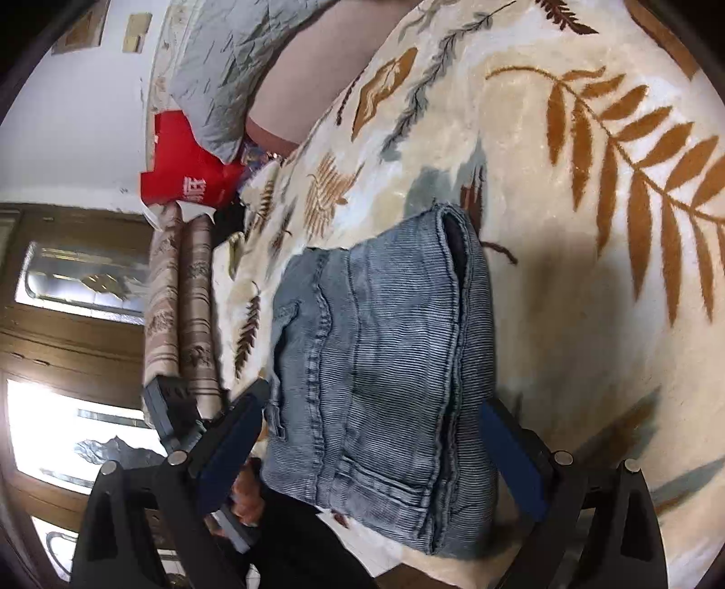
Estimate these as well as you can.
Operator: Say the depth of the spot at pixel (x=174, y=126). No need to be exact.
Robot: 0.52 m
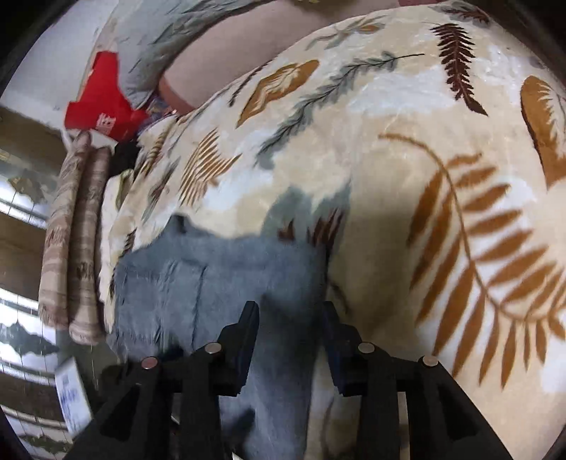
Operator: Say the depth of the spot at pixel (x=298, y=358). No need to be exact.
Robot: 0.13 m
